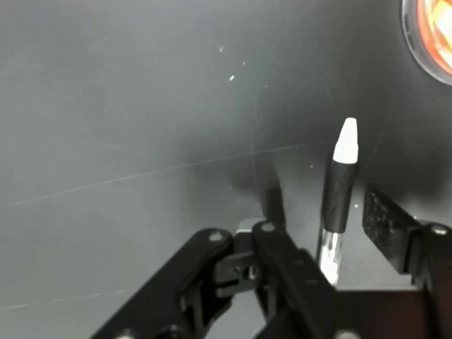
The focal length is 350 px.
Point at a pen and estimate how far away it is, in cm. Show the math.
Pixel: (341, 173)
Endpoints: (322, 197), (350, 202)
Size in the image = sqrt((350 - 322)^2 + (202 - 197)^2) = 28 px
Actual size ≈ 1.3 cm
Distance from the camera = focal length * actual size / size in the image = 350 * 1.3 / 28 = 16.2 cm
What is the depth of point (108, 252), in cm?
18.7
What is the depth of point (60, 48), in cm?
15.6
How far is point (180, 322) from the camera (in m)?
0.083
